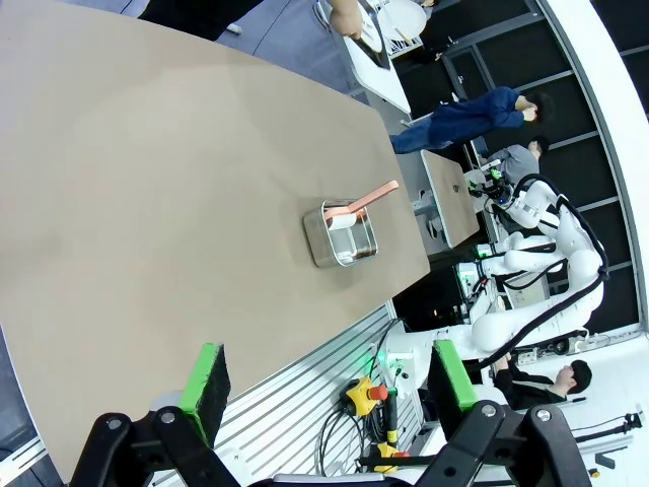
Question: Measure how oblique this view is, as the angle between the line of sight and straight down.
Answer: 57 deg

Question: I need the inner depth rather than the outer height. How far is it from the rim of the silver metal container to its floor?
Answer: 48 millimetres

